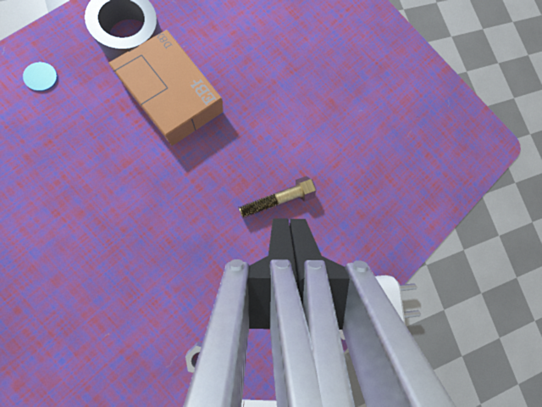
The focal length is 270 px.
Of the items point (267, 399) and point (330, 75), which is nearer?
point (267, 399)

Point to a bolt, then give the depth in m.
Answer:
(282,197), 0.200 m

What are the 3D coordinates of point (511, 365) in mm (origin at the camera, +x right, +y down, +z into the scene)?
(191, 129, 218)

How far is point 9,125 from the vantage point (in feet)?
0.636

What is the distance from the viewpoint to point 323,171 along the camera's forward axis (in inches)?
8.67

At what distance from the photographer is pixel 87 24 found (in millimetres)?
193

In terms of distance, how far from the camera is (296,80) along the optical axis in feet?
0.751

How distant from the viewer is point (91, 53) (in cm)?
20.9

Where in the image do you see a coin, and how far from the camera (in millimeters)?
[40, 76], 200 millimeters

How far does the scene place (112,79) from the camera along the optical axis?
20.8cm

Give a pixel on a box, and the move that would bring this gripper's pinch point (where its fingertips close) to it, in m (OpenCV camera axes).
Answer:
(168, 86), offset (-0.080, -0.098, 0.055)

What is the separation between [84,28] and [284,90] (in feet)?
0.530

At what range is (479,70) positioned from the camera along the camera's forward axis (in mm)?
257

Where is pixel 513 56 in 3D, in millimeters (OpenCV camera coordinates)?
(234, -142, 265)

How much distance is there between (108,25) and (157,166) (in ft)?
0.381

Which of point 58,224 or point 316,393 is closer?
point 316,393

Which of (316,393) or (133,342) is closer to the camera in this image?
(316,393)

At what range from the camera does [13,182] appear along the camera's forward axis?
0.189 metres

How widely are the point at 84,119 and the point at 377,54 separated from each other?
245 millimetres

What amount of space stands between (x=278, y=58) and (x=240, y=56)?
0.031m
